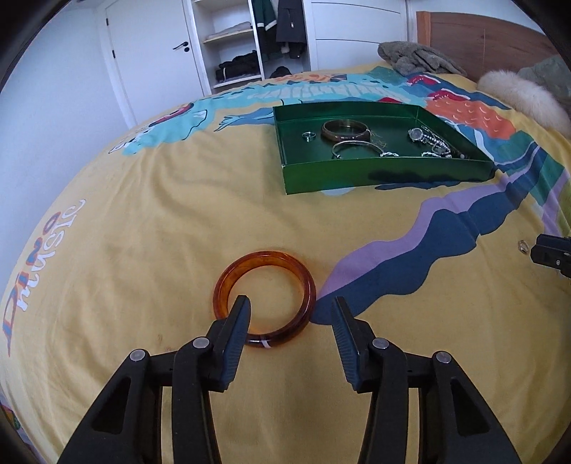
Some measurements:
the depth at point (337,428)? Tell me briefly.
Depth: 9.4 cm.
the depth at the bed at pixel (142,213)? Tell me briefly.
Depth: 23.4 cm.
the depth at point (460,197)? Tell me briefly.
Depth: 19.7 cm.
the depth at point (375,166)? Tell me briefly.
Depth: 20.1 cm.
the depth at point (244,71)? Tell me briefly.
Depth: 120.2 cm.
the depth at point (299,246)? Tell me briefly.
Depth: 18.1 cm.
